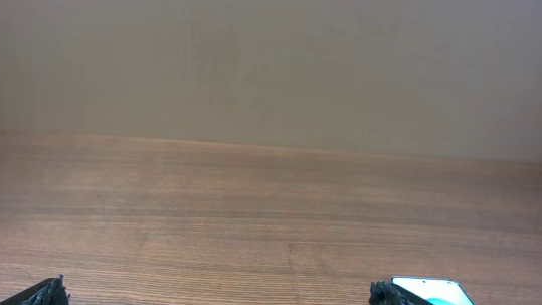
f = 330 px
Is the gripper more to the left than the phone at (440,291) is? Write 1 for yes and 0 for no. 1
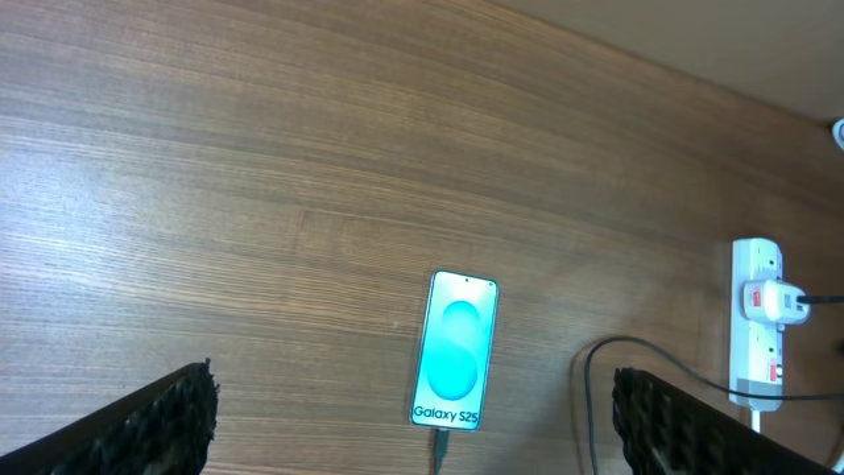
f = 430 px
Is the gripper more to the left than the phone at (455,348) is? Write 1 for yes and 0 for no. 1
